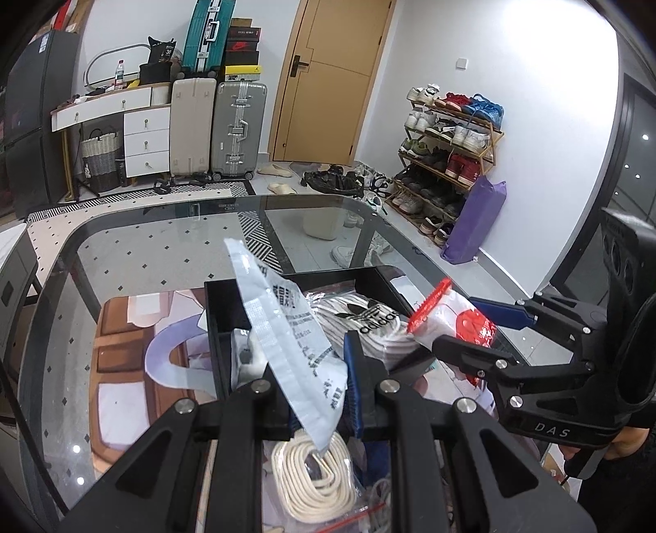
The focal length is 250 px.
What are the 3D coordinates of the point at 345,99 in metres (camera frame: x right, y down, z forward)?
(0.185, -1.679, 2.017)

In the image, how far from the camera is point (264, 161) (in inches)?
82.62

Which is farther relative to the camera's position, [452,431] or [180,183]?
[180,183]

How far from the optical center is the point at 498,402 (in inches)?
3.64

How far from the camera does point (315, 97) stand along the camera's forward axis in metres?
1.902

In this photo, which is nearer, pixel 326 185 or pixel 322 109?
pixel 326 185

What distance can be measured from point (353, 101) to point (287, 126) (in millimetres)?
713

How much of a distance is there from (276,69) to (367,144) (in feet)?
3.936

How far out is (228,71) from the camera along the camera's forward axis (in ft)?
3.929

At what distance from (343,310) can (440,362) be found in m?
0.157

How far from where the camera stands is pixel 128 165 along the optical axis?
1.219m

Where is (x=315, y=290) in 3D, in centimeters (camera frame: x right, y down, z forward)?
(-1.1, 1.7, 24.2)

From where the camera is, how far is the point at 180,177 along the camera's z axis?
148.2 cm

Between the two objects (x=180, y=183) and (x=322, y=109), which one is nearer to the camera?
(x=180, y=183)

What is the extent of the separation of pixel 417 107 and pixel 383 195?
778mm

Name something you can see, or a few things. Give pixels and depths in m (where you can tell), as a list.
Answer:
- white printed sachet [286, 328]: 0.071 m
- black bin [217, 324]
- glass table [144, 246]
- illustrated mat [122, 369]: 0.172 m

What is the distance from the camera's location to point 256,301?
0.069 metres

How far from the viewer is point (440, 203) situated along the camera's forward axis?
145.2 cm
